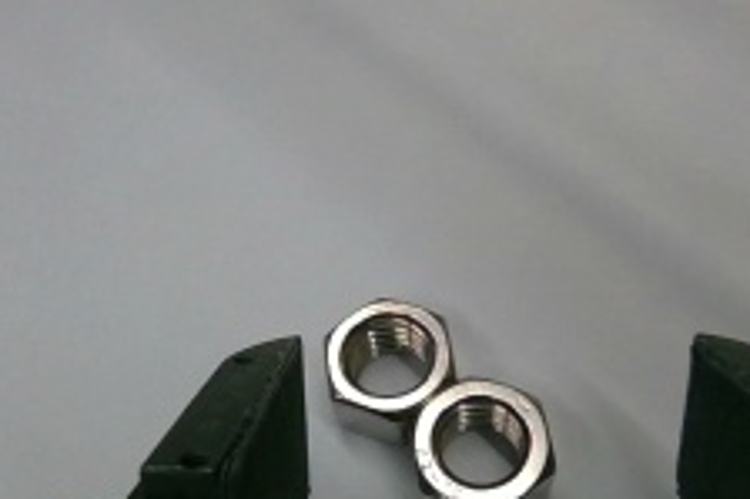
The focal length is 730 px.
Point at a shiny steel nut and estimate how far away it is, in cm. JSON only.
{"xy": [480, 406], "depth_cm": 11.7}
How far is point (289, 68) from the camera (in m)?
0.17
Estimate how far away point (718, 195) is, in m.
0.14
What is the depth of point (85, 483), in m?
0.12
